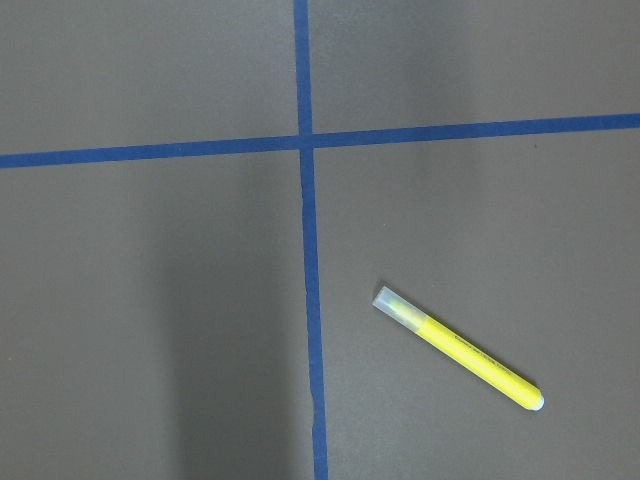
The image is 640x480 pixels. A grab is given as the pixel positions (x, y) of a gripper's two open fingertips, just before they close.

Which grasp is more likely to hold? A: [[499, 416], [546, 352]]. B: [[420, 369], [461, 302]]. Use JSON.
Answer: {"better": "B", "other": "off_balance"}

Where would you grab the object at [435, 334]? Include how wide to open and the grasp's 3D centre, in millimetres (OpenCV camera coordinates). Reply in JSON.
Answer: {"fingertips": [[442, 369], [472, 326]], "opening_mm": 38, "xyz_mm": [97, 78, 326]}

